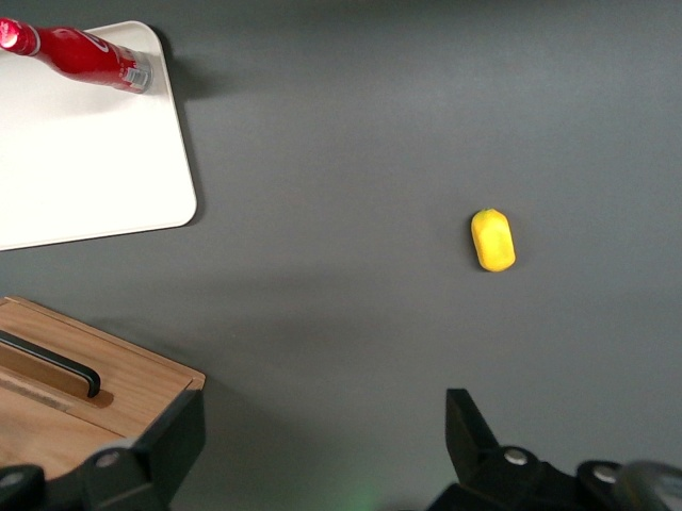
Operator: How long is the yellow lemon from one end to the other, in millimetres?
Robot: 81 mm
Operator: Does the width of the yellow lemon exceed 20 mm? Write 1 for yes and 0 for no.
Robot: 1
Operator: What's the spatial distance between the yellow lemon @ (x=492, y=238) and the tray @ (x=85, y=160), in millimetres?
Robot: 566 mm
